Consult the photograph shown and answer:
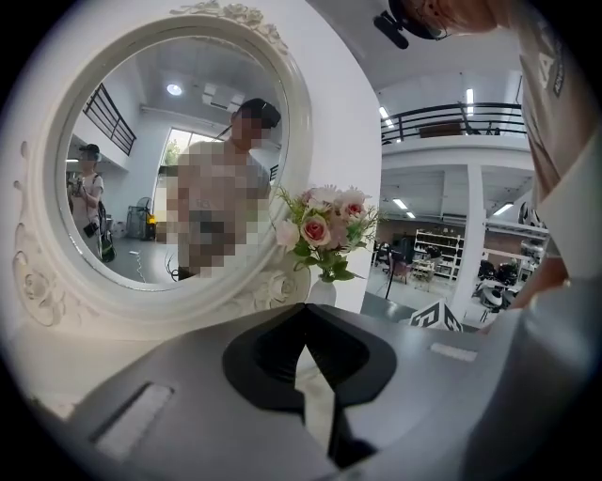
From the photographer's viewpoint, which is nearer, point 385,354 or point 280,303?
point 385,354

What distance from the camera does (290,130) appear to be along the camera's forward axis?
26.6 cm

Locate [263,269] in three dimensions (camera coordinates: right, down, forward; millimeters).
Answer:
(-77, 62, 270)

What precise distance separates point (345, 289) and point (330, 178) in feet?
1.405

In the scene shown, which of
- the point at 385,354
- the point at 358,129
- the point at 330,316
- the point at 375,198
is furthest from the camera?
the point at 375,198

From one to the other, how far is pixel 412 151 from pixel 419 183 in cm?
109.9

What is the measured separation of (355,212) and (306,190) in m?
0.132

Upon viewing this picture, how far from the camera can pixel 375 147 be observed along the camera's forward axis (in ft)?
2.107

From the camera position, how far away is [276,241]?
0.851 feet

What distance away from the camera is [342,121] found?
0.390m

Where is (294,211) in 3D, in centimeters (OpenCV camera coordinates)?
(-1.2, -3.7, 20.1)

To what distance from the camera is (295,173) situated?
0.271 metres

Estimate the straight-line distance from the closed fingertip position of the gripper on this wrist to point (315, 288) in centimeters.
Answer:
19.7

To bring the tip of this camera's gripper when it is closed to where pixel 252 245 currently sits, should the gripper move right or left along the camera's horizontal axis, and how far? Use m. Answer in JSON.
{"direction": "left", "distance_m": 0.097}

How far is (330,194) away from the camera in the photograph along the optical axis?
0.195 meters

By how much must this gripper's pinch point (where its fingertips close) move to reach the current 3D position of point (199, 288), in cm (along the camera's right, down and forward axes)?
(-17.4, 2.9, 8.2)

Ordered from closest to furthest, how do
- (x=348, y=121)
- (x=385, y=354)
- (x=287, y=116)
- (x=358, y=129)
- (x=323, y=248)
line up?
(x=385, y=354) → (x=323, y=248) → (x=287, y=116) → (x=348, y=121) → (x=358, y=129)

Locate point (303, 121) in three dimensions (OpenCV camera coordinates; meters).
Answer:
(0.000, -0.254, 0.259)

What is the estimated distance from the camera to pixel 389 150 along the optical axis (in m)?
2.086

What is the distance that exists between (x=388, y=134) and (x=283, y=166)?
329.4 centimetres

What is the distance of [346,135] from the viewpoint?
41.4cm

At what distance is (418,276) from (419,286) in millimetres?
385

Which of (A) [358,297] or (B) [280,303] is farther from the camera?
(A) [358,297]

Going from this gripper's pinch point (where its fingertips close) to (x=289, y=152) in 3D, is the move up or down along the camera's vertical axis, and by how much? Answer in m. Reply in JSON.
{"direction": "up", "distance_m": 0.233}

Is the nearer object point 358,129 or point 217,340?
point 217,340

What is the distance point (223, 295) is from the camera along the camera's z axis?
8.35 inches

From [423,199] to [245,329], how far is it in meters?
4.719
